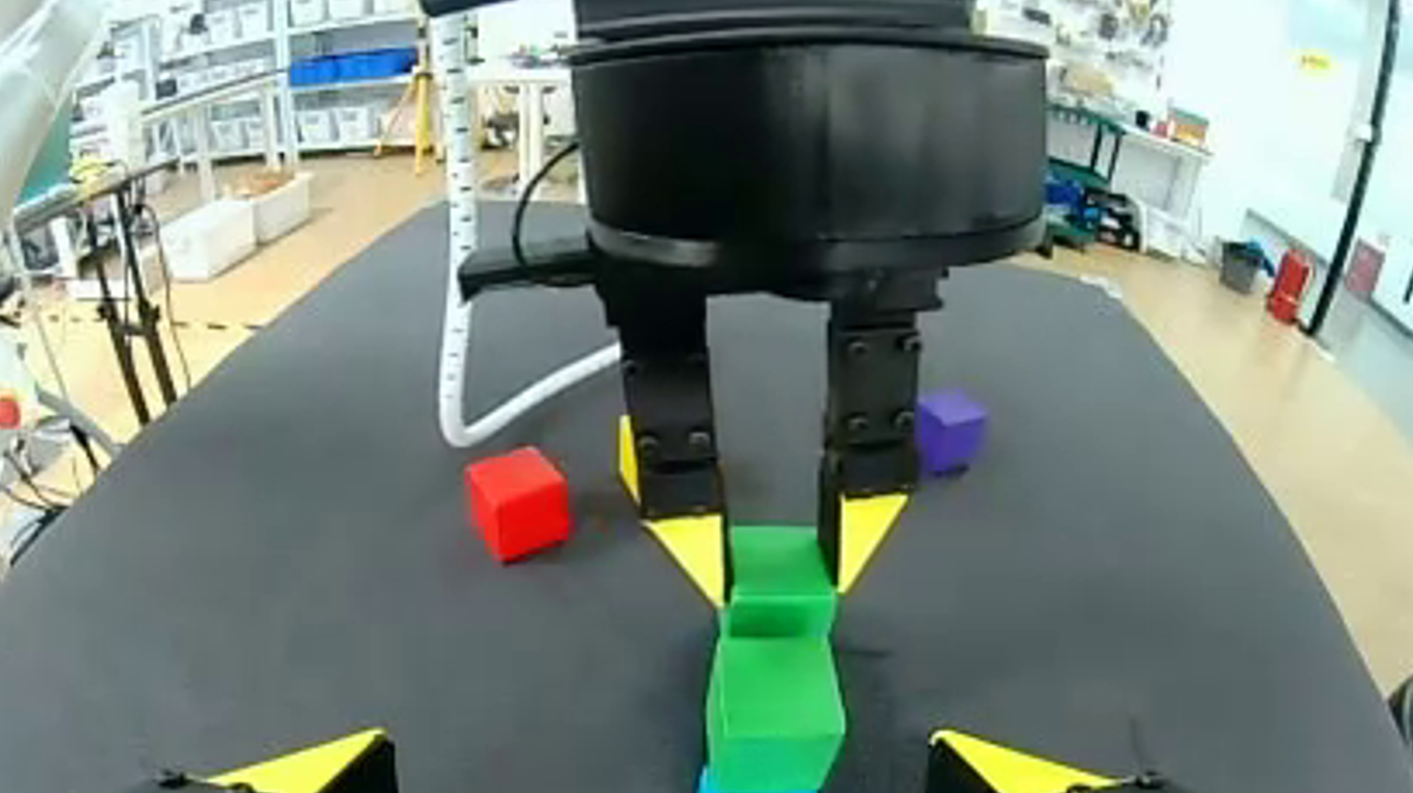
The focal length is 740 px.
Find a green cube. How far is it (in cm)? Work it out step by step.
Location: (777, 722)
Opposite edges: (708, 715), (843, 715)
Apparent span = 843 - 708 = 135 px
Real span: about 3.2 cm
Distance = focal length * real span / apparent span = 740 * 3.2 / 135 = 17.5 cm
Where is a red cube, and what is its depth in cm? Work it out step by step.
Location: (521, 510)
Opposite edges: (506, 453), (533, 550)
Apparent span = sqrt((533 - 506)^2 + (550 - 453)^2) = 101 px
Real span: about 4.0 cm
Distance = focal length * real span / apparent span = 740 * 4.0 / 101 = 29.3 cm
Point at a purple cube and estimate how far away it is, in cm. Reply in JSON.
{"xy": [954, 424], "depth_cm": 33.7}
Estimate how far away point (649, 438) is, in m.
0.190
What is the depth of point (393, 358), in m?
0.406
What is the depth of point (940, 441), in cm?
34.0
